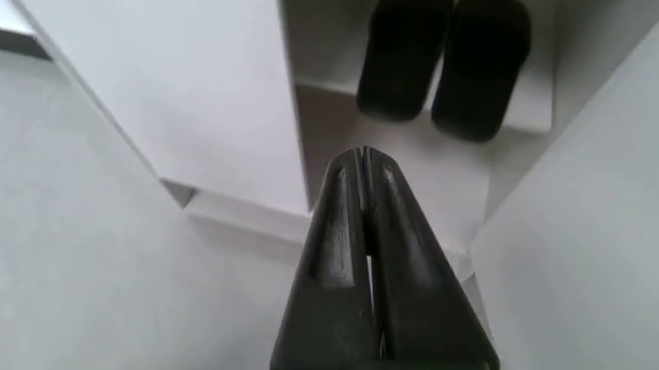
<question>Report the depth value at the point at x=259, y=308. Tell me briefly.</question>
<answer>About 0.815 meters.</answer>
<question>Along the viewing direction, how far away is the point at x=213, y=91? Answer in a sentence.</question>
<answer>It's 0.395 meters away.</answer>
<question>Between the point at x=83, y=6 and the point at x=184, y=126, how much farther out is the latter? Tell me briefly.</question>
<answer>0.131 meters, approximately.</answer>
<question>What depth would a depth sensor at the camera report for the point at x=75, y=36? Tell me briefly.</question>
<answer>About 0.372 meters from the camera.</answer>
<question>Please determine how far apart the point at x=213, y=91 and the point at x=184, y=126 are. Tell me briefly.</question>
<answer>Roughly 0.093 meters in a straight line.</answer>
